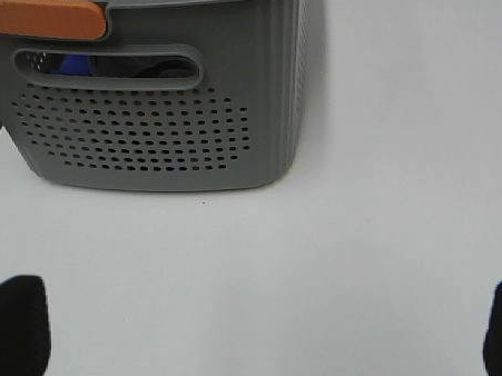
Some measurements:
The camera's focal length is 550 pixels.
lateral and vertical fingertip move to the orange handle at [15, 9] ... left 5.3in, up 1.9in
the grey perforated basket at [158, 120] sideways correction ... left 2.9in
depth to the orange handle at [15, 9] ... 11.6in
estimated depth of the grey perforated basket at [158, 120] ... 14.4in
